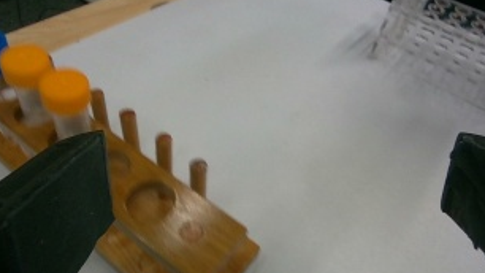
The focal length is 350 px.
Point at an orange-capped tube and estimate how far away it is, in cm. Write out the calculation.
Pixel: (62, 83)
Edge pixels: (45, 107), (89, 95)
Span in pixels = √((89 - 45)² + (107 - 95)²) = 46 px
Actual span ≈ 1.9 cm
Depth = focal length · actual span / span in pixels = 350 · 1.9 / 46 = 14.5 cm
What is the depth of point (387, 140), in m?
0.331
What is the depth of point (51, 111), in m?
0.154
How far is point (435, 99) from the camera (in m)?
0.383
